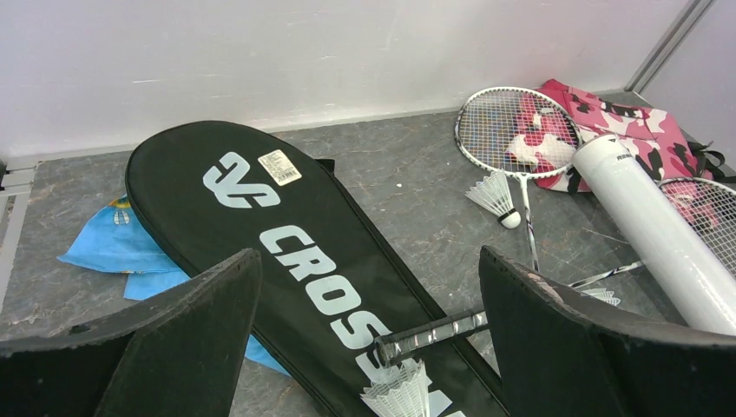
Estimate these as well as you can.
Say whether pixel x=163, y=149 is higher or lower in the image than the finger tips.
higher
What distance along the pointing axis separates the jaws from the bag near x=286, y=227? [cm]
18.4 centimetres
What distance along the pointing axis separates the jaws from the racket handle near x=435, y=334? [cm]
5.8 centimetres
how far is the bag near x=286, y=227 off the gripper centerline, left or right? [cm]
9.9 centimetres left
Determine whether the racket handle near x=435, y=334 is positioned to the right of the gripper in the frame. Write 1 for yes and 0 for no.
1
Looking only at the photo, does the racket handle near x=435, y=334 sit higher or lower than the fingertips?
lower
